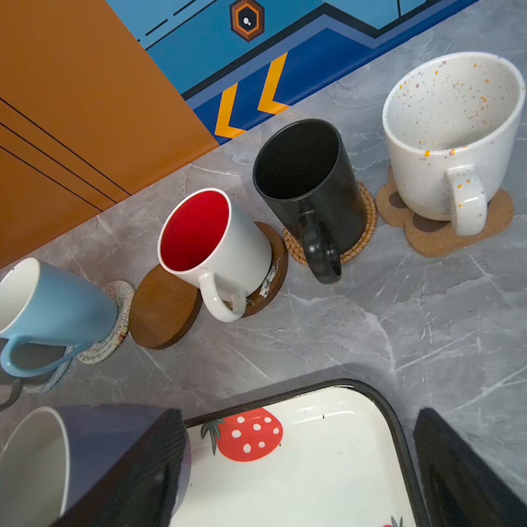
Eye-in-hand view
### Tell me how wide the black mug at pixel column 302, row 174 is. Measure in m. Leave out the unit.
0.071

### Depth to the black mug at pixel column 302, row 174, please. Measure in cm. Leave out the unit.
29.4

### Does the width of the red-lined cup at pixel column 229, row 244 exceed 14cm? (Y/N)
N

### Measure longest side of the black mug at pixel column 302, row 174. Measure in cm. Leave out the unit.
12.1

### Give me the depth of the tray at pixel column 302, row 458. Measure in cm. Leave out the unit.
23.9

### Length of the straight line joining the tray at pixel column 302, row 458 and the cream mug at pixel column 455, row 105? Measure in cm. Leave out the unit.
30.2

